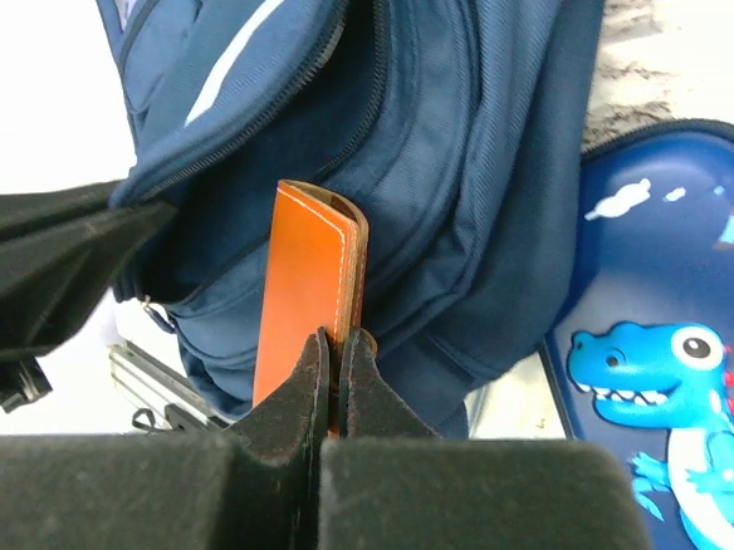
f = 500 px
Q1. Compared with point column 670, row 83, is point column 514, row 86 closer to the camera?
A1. Yes.

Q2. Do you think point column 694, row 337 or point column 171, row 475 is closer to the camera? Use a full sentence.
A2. Point column 694, row 337 and point column 171, row 475 differ in depth, and the closer of them is point column 171, row 475.

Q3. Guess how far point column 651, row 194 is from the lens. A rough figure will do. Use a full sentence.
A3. In camera coordinates, point column 651, row 194 has a depth of 17 cm.

